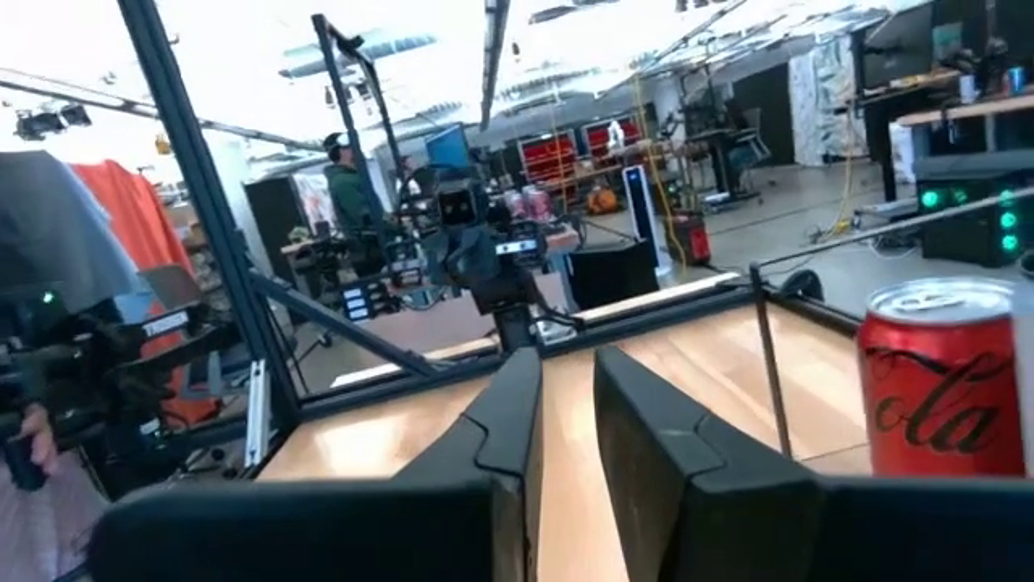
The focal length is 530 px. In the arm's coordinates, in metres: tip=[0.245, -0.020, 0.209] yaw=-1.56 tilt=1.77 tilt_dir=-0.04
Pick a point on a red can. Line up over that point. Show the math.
Red can: pixel (934, 333)
Spot straight below the gripper: below the image
Gap right in the image ≈ 0.148 m
Gap up in the image ≈ 0.094 m
Image right, in the arm's axes = (cos(yaw), sin(yaw)) = (cos(-1.56), sin(-1.56)) = (0.011, -1.000)
Image up, in the arm's axes = (-sin(yaw), cos(yaw)) = (1.000, 0.011)
Move = gap right · image right + gap up · image up = 0.148 · (0.011, -1.000) + 0.094 · (1.000, 0.011) = (0.096, -0.147) m
New position = tip + move = (0.245, -0.020) + (0.096, -0.147) = (0.341, -0.167) m
Length of the move = √(0.096² + (-0.147)²) = 0.176 m
Lined up to begin with (within 0.02 m)? 0.176 ≥ 0.02, so no
